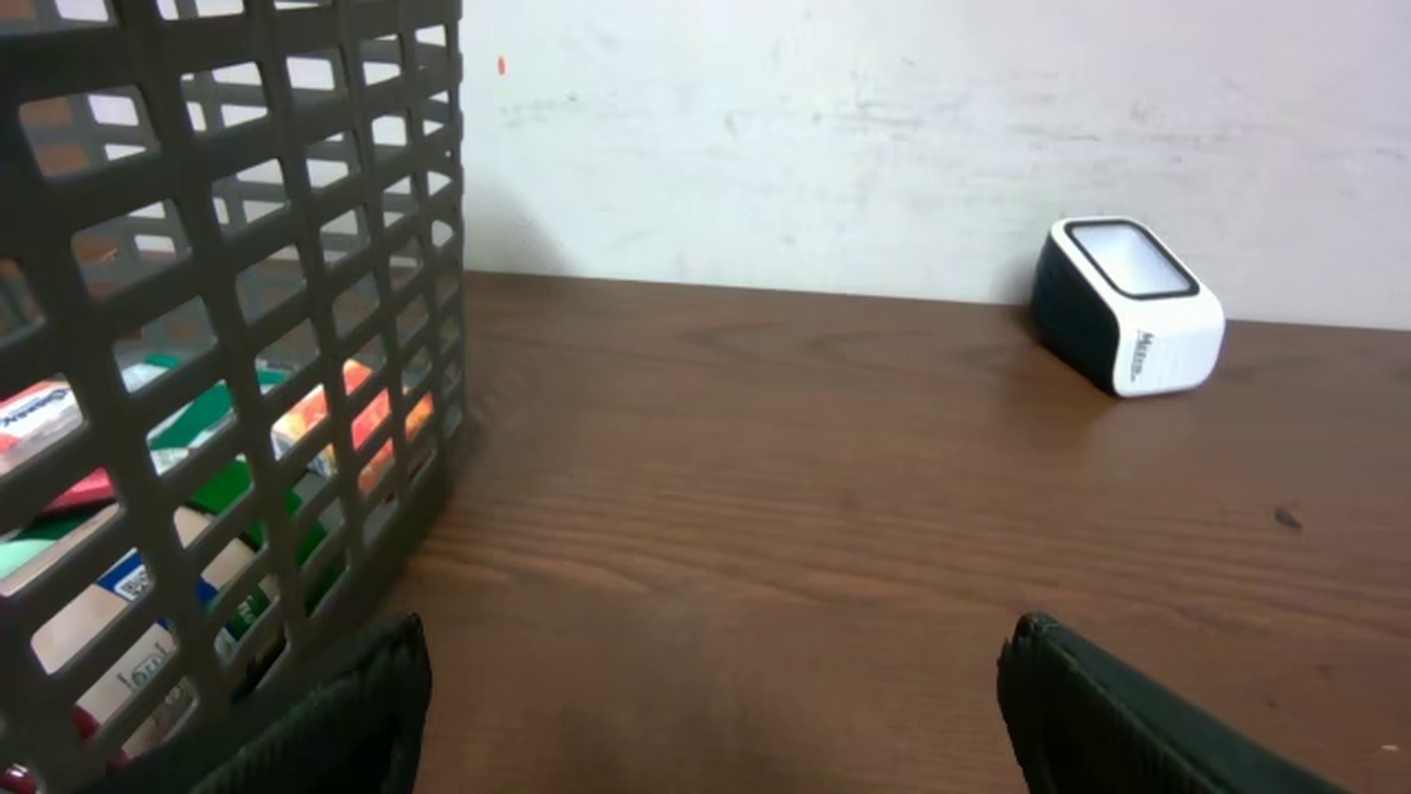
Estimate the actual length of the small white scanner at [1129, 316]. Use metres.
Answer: That's around 0.142 metres.
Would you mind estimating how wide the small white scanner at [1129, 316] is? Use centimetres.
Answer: 10.0 centimetres or so.
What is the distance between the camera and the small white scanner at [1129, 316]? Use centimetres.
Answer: The camera is 45.7 centimetres from the small white scanner at [1129, 316].
